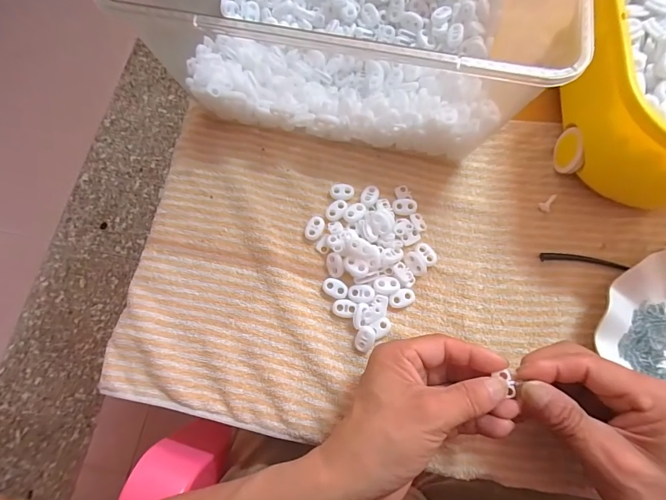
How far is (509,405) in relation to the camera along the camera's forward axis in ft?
0.782

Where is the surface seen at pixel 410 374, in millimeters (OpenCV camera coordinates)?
(51, 83, 239)

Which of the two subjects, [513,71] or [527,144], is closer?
[513,71]

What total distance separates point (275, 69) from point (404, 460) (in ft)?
1.082

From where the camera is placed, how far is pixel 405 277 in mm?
308

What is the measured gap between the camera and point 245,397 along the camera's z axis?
0.288m

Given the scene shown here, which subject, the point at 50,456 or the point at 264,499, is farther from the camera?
the point at 50,456

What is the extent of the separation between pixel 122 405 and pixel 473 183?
793 millimetres

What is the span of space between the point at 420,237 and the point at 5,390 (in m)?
0.932

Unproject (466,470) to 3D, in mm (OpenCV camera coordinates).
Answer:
(103, 170, 277)

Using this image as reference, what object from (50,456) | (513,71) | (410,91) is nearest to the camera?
(513,71)

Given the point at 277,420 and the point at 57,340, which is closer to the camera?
the point at 277,420

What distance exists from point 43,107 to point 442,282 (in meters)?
1.413

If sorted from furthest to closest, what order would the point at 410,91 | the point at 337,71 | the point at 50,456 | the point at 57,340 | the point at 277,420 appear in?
the point at 57,340 → the point at 50,456 → the point at 337,71 → the point at 410,91 → the point at 277,420

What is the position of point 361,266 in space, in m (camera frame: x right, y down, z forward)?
(0.024, 0.014, 0.300)

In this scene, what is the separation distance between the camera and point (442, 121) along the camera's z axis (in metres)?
0.283

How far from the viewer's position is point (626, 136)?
26.3 cm

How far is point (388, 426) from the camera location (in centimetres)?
21.0

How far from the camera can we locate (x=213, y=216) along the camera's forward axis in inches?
13.09

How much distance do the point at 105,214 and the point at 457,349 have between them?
92.8 cm

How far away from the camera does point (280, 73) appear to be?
0.335 m

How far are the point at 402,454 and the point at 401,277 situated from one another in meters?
0.141

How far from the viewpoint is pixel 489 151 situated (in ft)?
1.135
